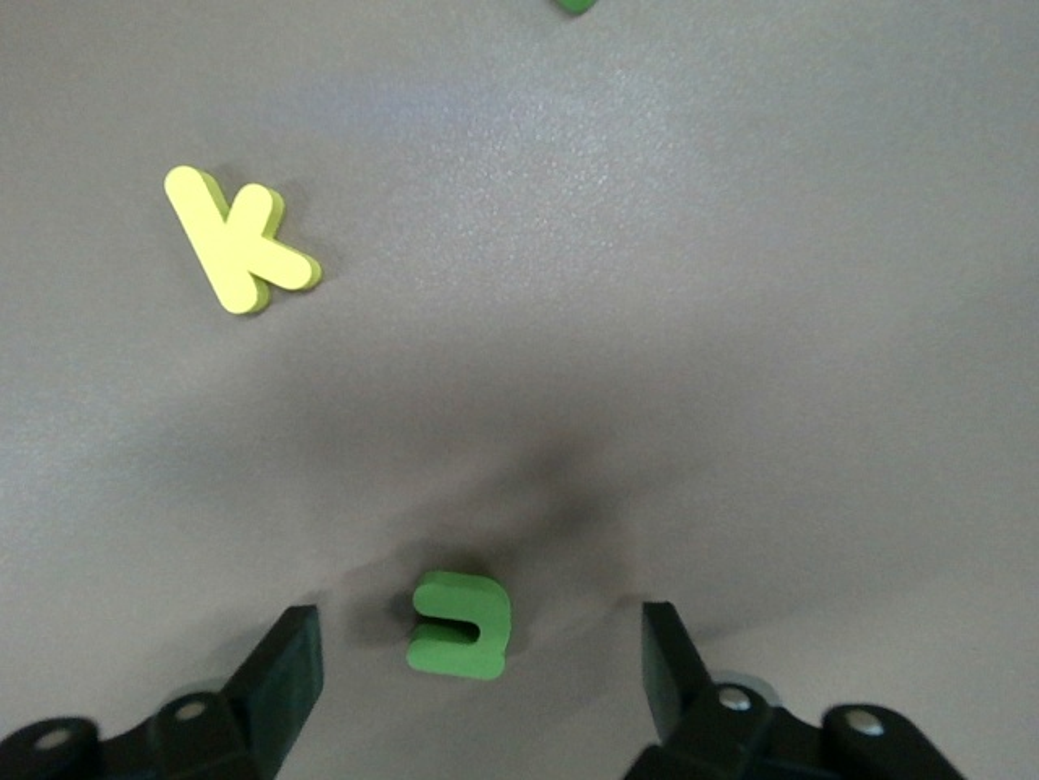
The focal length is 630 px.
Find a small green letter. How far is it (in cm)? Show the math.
Position in the image: (460, 624)
Endpoints: (453, 675), (466, 575)
Apparent size = sqrt((466 - 453)**2 + (675 - 575)**2) = 101 px
Actual size ~ 2.4 cm
Distance = focal length * actual size / apparent size = 630 * 2.4 / 101 = 15.0 cm
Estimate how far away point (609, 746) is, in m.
0.163
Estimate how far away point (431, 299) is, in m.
0.146
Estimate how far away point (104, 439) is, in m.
0.150
